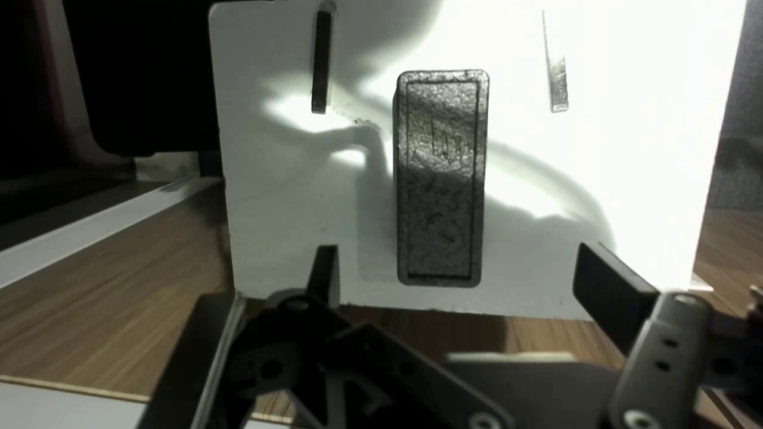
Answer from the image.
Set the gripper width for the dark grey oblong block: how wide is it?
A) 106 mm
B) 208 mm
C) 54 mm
C
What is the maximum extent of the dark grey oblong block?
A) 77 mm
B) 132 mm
B
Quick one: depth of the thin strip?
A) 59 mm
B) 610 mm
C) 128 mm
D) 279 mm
D
